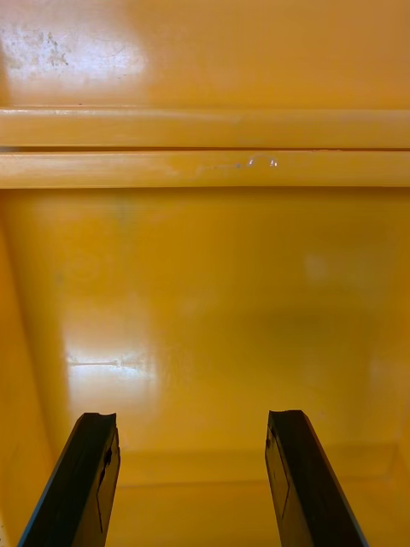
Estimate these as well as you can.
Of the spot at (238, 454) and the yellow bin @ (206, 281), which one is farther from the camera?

spot at (238, 454)

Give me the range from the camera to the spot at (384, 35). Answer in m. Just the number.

0.182

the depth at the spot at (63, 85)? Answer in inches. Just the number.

7.3

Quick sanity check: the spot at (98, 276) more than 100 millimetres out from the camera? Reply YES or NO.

YES

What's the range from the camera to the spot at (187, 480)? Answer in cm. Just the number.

29.8

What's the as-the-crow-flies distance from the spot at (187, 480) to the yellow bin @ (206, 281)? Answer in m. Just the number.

0.195

